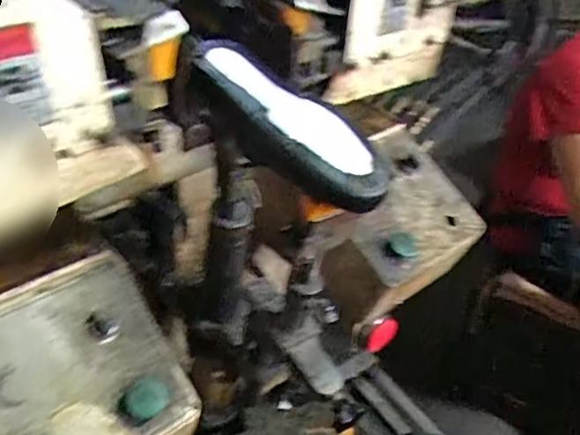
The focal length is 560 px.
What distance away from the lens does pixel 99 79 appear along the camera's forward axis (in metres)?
0.50

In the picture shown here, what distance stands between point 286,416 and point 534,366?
58.4 centimetres

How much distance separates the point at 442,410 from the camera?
1348mm

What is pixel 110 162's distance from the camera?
0.54m

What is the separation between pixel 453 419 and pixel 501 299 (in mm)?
344

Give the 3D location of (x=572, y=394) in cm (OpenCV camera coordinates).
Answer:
(63.0, 39.4, 124.7)

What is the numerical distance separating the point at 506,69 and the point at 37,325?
2.593 ft

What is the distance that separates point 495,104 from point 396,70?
1.382 ft

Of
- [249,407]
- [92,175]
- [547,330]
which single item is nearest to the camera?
[92,175]

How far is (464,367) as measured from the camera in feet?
4.36

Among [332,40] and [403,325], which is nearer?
[332,40]

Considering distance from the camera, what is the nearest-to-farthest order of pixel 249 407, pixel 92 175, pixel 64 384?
1. pixel 92 175
2. pixel 64 384
3. pixel 249 407

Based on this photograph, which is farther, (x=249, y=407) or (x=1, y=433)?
(x=249, y=407)

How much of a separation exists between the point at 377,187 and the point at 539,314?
32.91 inches

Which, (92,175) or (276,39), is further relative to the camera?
(276,39)

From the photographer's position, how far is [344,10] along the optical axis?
0.62 m

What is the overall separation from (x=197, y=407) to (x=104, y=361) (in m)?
0.12

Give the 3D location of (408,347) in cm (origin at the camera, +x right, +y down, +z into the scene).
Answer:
(27.8, 30.5, 131.0)

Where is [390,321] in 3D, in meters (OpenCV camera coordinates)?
(0.163, 0.170, 0.909)

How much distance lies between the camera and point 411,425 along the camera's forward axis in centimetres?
121.5

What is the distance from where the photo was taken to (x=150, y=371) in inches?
25.22

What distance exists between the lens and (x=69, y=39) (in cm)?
45.5

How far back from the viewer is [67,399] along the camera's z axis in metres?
0.60
